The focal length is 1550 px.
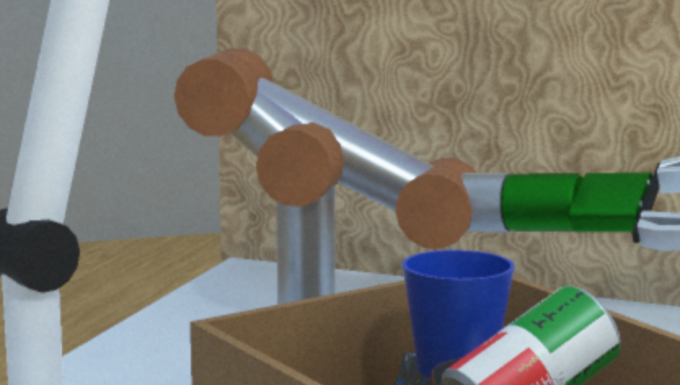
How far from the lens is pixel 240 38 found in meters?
1.79

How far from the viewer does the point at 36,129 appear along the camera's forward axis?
1227 millimetres

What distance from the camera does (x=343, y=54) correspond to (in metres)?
1.75

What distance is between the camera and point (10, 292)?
4.072ft

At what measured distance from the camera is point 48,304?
1246 millimetres

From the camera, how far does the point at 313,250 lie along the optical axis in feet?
4.80

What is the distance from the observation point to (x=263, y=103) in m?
1.45

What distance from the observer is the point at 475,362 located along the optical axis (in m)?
1.08

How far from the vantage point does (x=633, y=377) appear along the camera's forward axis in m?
1.23

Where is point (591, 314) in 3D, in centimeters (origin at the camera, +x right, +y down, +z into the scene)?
(17.9, 8.7, 110.6)
